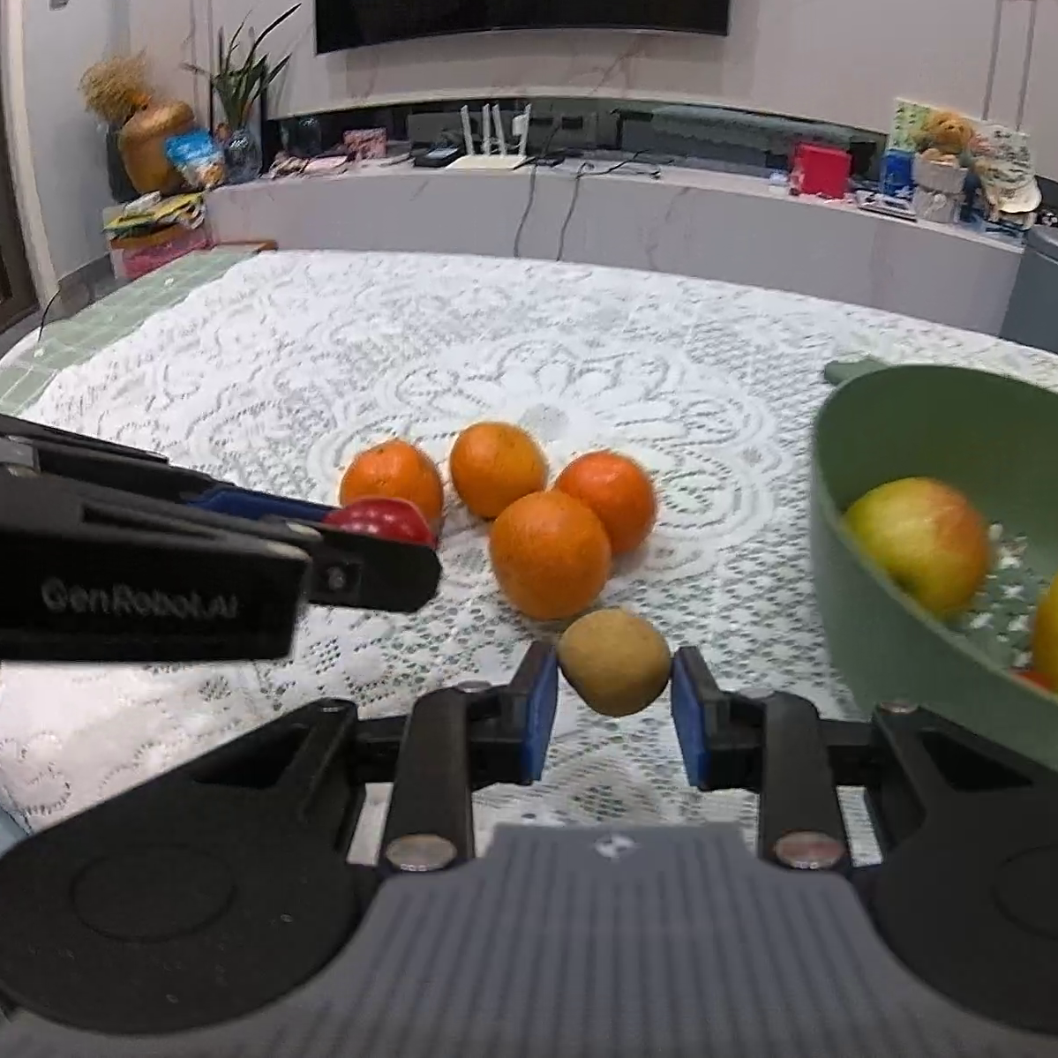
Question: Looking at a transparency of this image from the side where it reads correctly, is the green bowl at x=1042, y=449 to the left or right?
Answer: Right

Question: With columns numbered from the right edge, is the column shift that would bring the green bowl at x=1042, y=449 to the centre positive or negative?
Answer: Positive

